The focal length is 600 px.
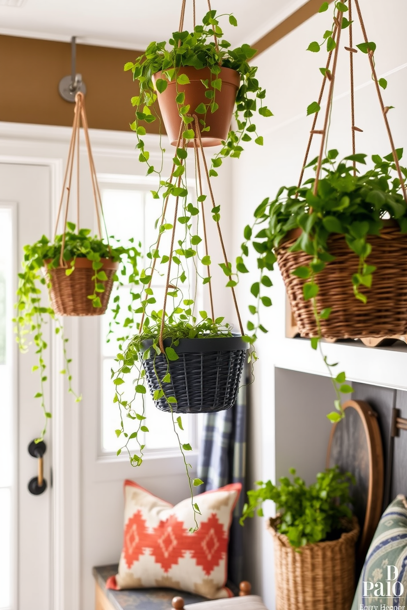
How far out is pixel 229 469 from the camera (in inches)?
94.1

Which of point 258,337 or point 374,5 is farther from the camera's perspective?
point 258,337

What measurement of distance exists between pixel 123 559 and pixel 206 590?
326 millimetres

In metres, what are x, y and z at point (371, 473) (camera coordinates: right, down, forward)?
(0.52, 0.52, 1.87)

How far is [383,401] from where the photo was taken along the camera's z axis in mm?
1916

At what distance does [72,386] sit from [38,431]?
0.24 metres

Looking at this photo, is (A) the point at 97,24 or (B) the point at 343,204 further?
(A) the point at 97,24

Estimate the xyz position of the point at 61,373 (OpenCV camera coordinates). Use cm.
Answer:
(-54, 26, 229)

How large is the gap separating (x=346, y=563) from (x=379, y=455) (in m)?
0.34

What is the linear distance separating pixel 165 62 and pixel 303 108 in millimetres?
1020

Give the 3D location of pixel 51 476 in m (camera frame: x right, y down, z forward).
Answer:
(-0.61, 0.68, 2.41)

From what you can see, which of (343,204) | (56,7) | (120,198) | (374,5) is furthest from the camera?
(120,198)

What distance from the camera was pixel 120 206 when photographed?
250cm

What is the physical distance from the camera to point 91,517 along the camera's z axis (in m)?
2.38

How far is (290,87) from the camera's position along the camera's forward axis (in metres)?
2.07

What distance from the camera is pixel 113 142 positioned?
2387mm

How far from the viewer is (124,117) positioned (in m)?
2.41

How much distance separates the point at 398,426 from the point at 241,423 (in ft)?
2.19

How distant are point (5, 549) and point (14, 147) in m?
1.55

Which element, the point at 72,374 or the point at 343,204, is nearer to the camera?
the point at 343,204

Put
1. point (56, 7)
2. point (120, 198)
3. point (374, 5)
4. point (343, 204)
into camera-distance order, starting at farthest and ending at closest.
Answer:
1. point (120, 198)
2. point (56, 7)
3. point (374, 5)
4. point (343, 204)

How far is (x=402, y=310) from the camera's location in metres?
0.83

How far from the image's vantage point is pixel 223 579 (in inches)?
86.4
